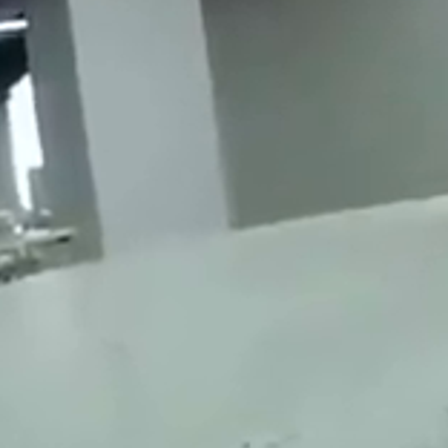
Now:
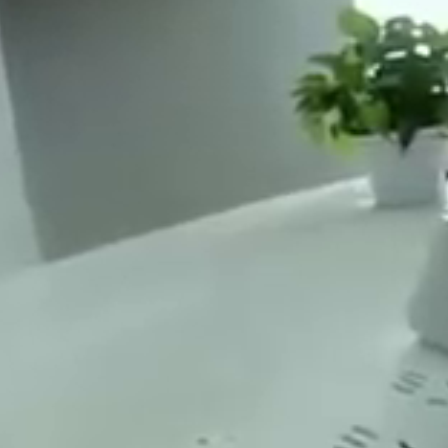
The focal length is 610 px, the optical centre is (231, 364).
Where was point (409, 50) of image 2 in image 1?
out of view
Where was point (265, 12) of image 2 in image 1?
out of view
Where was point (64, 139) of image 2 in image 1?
[259, 109]
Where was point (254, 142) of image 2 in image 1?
out of view
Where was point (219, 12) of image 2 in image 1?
out of view
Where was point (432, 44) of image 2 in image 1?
out of view
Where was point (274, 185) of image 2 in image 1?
out of view
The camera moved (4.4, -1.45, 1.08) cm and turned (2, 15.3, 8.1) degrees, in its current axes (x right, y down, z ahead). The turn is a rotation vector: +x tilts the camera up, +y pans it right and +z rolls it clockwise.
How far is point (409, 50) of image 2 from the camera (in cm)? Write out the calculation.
Match in image 1: out of view, so can't triangulate
Depth ≈ 87.6 cm
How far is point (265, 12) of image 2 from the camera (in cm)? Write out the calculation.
Match in image 1: out of view, so can't triangulate
Depth ≈ 231.6 cm
